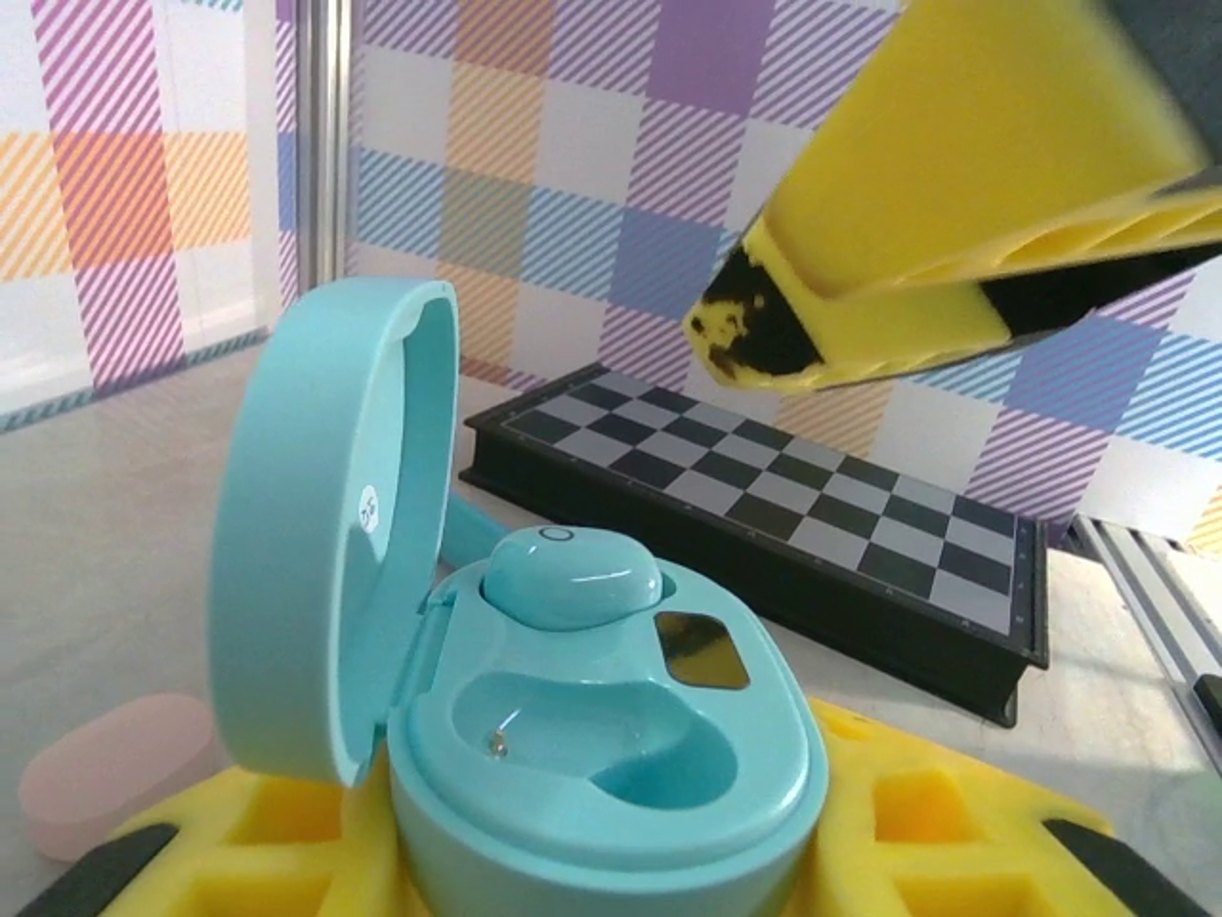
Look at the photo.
Whats the length of the seated earbud
Answer in cm. Use a full sentence.
Judging from the image, the seated earbud is about 2.0 cm long.
How much is the distance from the charging case seen at x=571, y=744 to the seated earbud seen at x=568, y=574, in cm? Use a full sentence.
The actual distance between the charging case and the seated earbud is close to 2.0 cm.
